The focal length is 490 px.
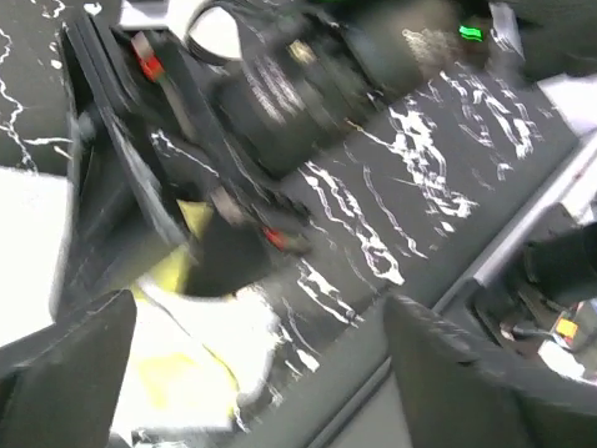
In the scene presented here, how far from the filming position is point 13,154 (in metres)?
0.272

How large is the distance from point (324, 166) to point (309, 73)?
0.646 ft

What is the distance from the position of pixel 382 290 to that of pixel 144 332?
0.181 m

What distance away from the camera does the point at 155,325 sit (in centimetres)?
27.3

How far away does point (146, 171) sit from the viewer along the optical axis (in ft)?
0.566

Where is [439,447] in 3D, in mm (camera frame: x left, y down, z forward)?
(-31, 50, 108)

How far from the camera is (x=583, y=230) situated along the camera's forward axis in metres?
0.405

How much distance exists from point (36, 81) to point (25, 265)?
12.1cm

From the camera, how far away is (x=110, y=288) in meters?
0.180

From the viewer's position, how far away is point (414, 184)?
0.432 metres

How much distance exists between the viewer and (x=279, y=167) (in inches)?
8.31

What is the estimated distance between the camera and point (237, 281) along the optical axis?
0.267 m

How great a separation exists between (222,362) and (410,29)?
203mm

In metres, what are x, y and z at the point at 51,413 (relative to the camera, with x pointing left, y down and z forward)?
(0.047, 0.036, 0.088)

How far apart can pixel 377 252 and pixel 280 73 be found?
0.214 metres

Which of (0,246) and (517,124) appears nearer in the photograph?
(0,246)

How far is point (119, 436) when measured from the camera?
242 millimetres

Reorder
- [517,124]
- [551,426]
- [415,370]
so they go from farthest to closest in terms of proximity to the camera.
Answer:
[517,124], [415,370], [551,426]

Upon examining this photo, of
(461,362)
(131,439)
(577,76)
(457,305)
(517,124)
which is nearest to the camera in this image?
(461,362)

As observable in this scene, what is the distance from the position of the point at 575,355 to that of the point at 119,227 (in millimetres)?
425

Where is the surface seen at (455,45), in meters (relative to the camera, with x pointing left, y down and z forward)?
(-0.059, -0.067, 0.190)

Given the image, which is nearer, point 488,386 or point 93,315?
point 488,386

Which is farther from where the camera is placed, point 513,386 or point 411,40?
point 411,40
